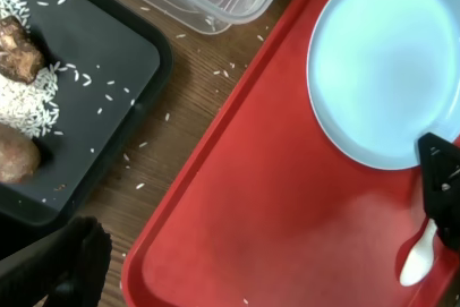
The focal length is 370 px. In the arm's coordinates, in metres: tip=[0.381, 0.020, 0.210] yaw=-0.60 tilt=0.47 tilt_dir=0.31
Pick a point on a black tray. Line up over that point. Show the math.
Black tray: at (103, 129)
Where the gripper would land: (205, 123)
Offset right in the image ≈ -0.077 m
Offset up in the image ≈ -0.002 m
Image right, in the arm's axes = (cos(yaw), sin(yaw)) = (cos(-0.60), sin(-0.60)) = (0.825, -0.565)
Image up, in the arm's axes = (-sin(yaw), cos(yaw)) = (0.565, 0.825)
Move = offset right · image right + offset up · image up = -0.077 · (0.825, -0.565) + (-0.002) · (0.565, 0.825) = (-0.065, 0.042) m
Target = tip + move = (0.381, 0.020) + (-0.065, 0.042) = (0.316, 0.062) m
Length of the move = √((-0.065)² + 0.042²) = 0.077 m
Lined up already (within 0.02 m)? 0.077 ≥ 0.02, so no
